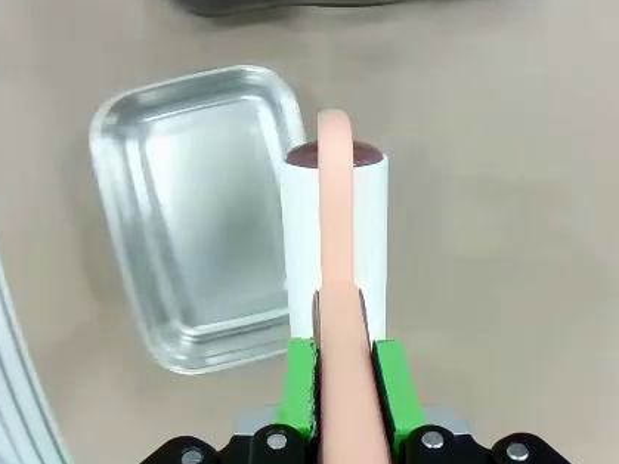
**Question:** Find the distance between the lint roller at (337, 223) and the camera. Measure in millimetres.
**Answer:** 174 mm

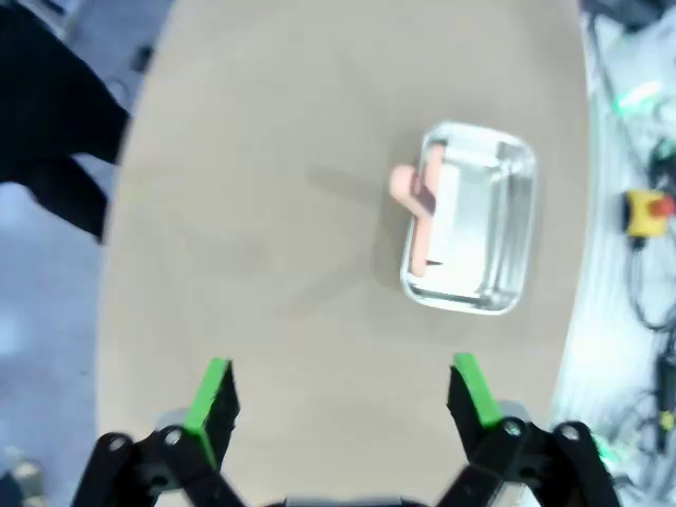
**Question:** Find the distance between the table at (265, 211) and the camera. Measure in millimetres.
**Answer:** 420 mm

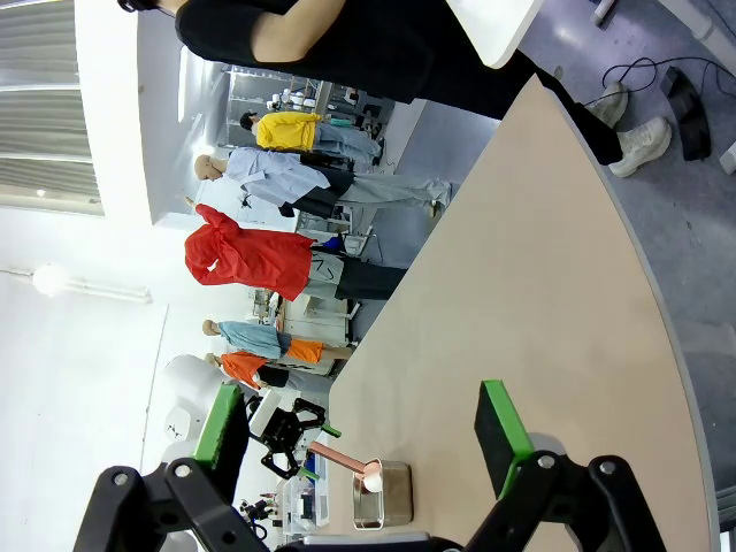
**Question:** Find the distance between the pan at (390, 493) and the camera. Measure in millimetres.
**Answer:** 614 mm

